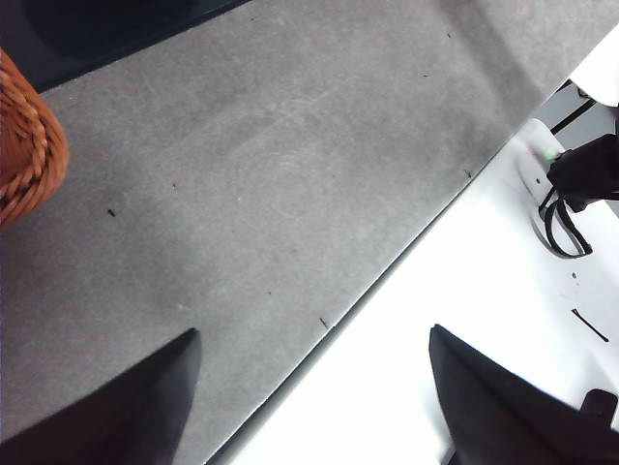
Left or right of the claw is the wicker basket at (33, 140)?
left
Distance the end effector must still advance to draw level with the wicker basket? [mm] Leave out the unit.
104
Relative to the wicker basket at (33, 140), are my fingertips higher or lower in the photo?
lower
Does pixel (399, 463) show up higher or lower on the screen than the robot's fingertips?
lower
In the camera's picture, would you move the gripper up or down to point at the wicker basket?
up
